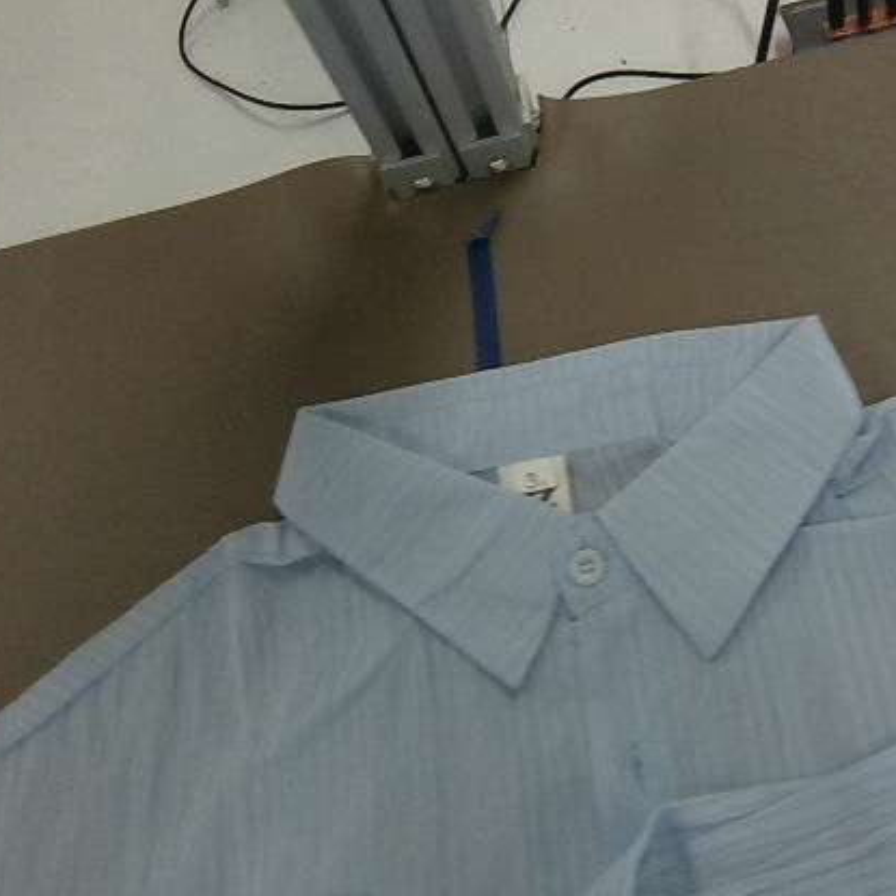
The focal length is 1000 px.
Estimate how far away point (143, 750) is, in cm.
35.4
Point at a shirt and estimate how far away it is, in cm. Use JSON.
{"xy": [441, 681], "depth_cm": 34.5}
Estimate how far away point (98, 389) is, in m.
0.423
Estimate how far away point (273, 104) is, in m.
0.617
